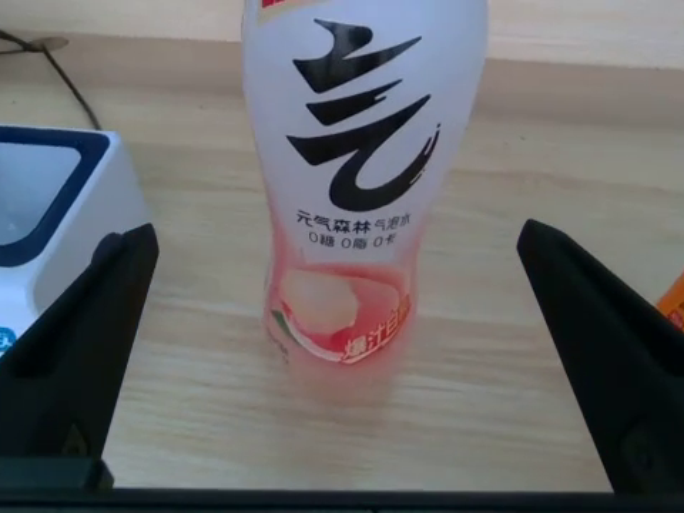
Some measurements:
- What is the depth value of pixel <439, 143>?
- 12.2 centimeters
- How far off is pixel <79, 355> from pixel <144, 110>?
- 36.4 centimeters
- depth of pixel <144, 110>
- 38.5 centimeters
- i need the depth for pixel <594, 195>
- 32.6 centimeters
